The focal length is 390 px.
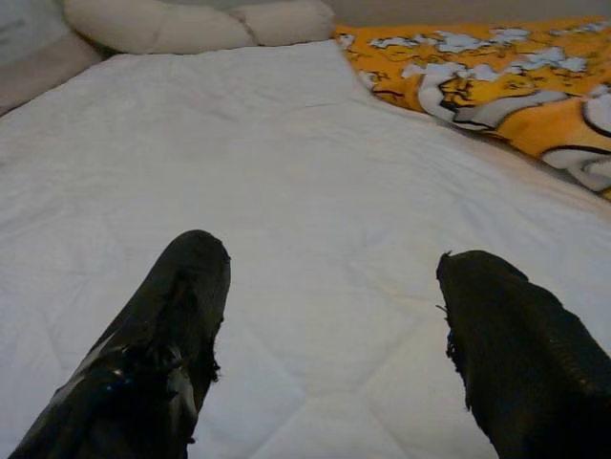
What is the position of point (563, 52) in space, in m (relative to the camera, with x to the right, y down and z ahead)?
(0.586, -0.395, 0.879)

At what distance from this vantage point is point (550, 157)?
0.467 m

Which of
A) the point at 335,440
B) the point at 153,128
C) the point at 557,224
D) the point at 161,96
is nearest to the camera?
the point at 335,440

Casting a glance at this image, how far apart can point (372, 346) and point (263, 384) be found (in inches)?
3.43

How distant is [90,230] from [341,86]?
559mm

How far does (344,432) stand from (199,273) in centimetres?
22.8

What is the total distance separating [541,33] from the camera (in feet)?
3.407

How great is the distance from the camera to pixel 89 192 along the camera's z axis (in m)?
0.494

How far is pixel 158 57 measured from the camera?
3.489ft

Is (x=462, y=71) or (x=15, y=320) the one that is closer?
(x=15, y=320)

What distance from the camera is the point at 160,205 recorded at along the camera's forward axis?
46.6 cm

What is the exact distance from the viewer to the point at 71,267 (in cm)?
38.0

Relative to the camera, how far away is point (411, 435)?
0.856 ft

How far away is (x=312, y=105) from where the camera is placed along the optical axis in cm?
71.1

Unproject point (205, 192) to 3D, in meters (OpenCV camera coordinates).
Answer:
(-0.124, -0.042, 0.484)

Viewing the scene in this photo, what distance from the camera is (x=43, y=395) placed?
11.12 inches

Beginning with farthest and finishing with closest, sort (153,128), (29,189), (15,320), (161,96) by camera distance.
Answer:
(161,96) > (153,128) > (29,189) > (15,320)

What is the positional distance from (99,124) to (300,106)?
1.171 feet

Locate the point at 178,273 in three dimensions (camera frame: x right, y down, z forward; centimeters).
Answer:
(-2.5, 0.9, 7.7)

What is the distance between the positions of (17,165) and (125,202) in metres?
0.228

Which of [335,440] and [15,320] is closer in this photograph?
[335,440]

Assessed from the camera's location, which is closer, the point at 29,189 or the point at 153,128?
the point at 29,189

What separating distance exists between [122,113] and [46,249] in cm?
40.5
